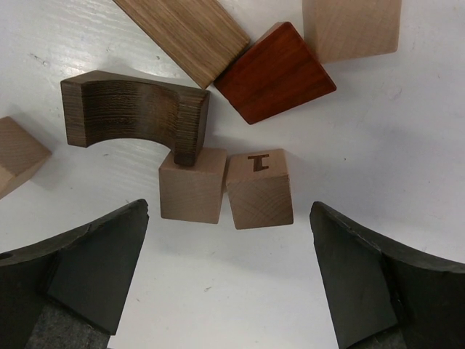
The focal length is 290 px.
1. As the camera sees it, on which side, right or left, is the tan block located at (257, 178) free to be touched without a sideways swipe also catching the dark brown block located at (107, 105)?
right
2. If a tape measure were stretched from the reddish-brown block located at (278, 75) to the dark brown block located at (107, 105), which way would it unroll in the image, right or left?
left
